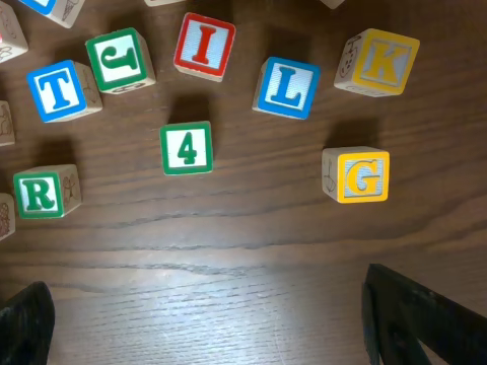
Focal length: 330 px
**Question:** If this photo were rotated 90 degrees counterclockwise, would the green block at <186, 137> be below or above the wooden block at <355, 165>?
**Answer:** below

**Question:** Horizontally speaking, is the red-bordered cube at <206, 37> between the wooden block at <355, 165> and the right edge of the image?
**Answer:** no

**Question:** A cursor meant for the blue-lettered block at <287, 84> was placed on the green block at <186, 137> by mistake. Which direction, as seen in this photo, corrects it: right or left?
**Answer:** right

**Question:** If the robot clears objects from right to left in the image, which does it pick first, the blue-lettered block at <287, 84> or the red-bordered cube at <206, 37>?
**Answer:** the blue-lettered block

